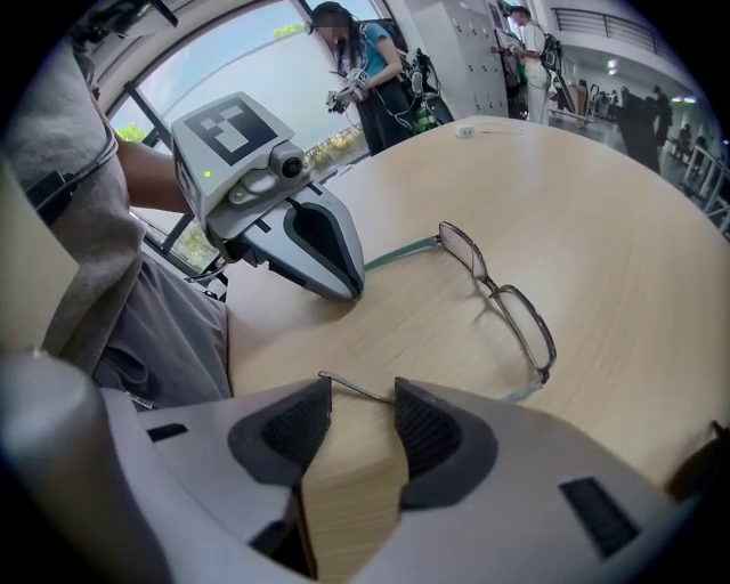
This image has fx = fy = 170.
* **farther item, the spot at <410, 363> vs the spot at <406, 249>:** spot at <406, 249>
* **extra depth of the spot at <324, 136> over the spot at <406, 169> (centimetres):** 119.4
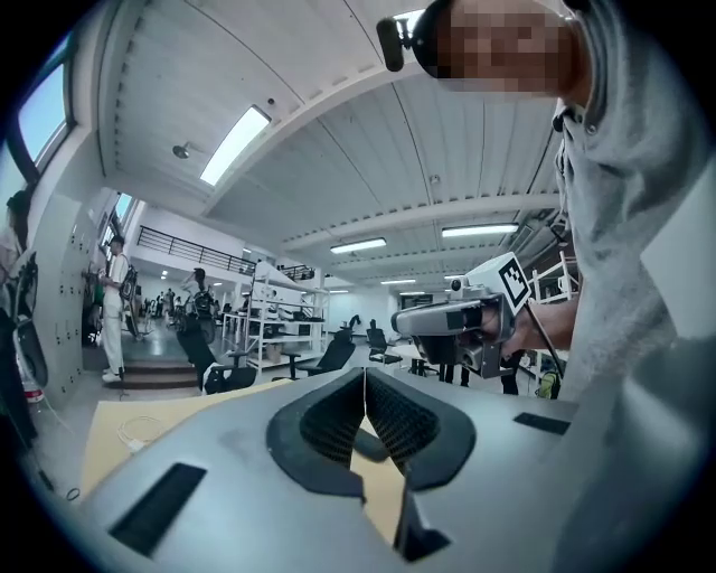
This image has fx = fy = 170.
* **farther item, the spot at <254, 234> vs the spot at <373, 193>:** spot at <254, 234>
